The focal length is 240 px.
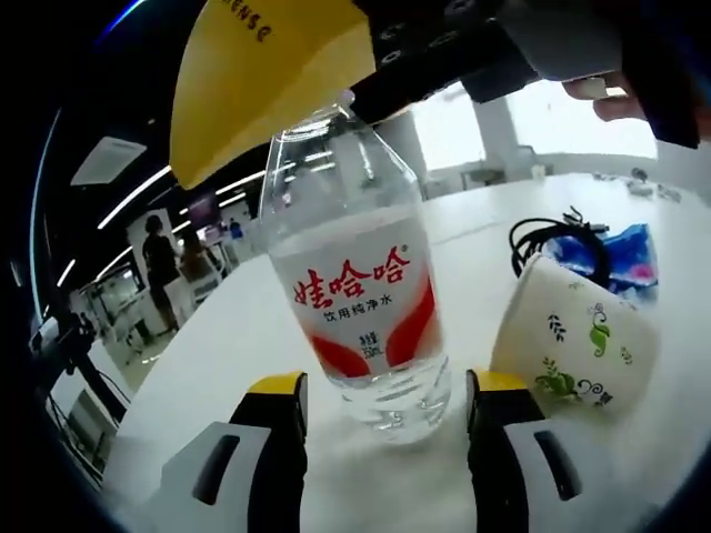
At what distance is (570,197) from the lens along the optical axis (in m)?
0.517

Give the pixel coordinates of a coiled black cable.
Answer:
[552,241]

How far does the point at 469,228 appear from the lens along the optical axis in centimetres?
44.7

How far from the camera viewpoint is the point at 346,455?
101 millimetres

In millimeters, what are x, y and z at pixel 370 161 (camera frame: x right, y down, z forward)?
(-3, -32, 61)

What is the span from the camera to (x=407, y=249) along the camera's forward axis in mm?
65

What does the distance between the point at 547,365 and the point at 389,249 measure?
0.279 feet

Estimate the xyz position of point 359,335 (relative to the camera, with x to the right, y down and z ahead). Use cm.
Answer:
(-0.6, 1.8, 6.8)

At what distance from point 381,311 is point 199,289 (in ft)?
9.504

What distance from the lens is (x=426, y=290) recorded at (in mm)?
72

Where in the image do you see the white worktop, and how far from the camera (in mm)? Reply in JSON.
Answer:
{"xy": [233, 344], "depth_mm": 248}

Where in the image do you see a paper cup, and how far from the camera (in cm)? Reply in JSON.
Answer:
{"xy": [574, 350], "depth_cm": 6.9}

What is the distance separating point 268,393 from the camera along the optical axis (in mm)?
79

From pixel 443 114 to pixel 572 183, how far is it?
310.1 cm

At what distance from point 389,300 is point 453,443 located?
92 mm

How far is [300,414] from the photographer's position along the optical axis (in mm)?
80

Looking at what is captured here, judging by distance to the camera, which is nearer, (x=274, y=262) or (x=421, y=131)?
(x=274, y=262)

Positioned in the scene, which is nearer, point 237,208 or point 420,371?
point 420,371

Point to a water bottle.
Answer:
(361, 305)

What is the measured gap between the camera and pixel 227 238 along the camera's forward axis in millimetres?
2892

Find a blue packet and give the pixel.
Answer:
[628, 255]
